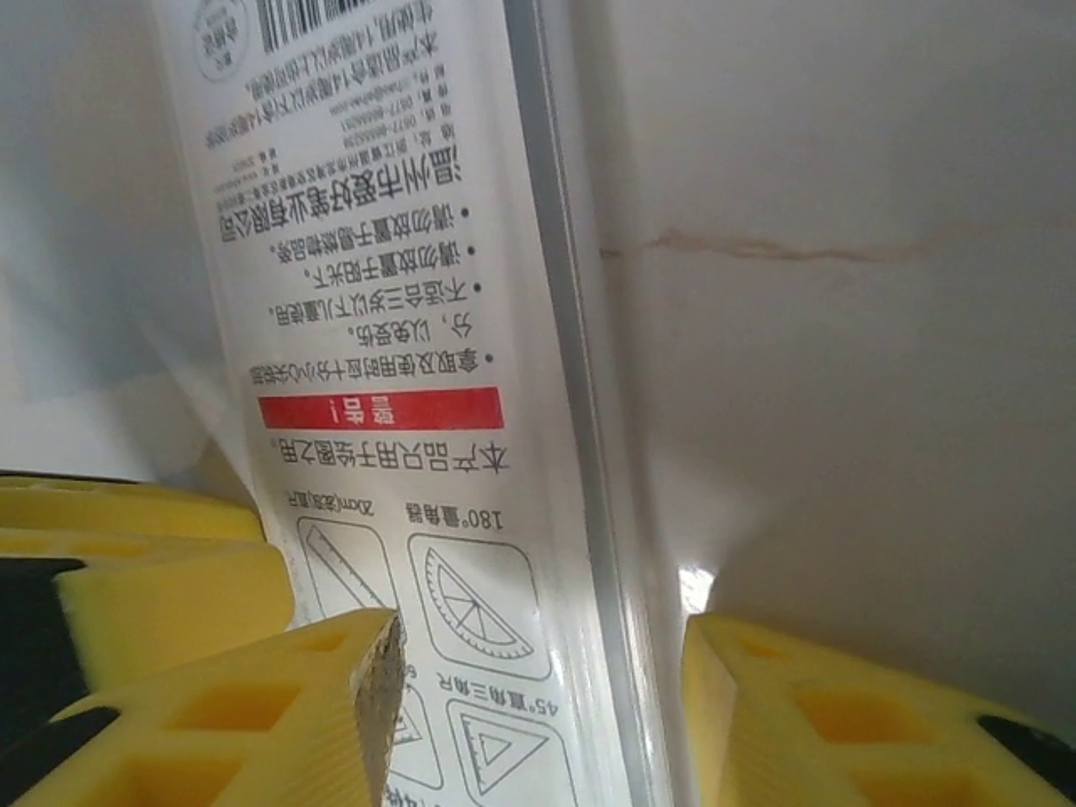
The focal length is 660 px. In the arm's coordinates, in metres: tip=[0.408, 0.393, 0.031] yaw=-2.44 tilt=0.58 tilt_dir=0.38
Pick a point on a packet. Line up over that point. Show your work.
Packet: pixel (389, 337)
Going straight down, the gripper lands at: (567, 616)
Gap right in the image ~ -0.032 m
Gap up in the image ~ 0.040 m
Image right, in the arm's axes = (cos(yaw), sin(yaw)) = (cos(-2.44), sin(-2.44)) = (-0.764, -0.645)
Image up, in the arm's axes = (-sin(yaw), cos(yaw)) = (0.645, -0.764)
Move = gap right * image right + gap up * image up = -0.032 * (-0.764, -0.645) + 0.040 * (0.645, -0.764) = (0.050, -0.010) m
Goal = tip + move = (0.408, 0.393) + (0.050, -0.010) = (0.458, 0.383) m
Distance to move = sqrt(0.050**2 + (-0.010)**2) = 0.051 m
Already lined up (within 0.02 m)? 0.051 >= 0.02, so no
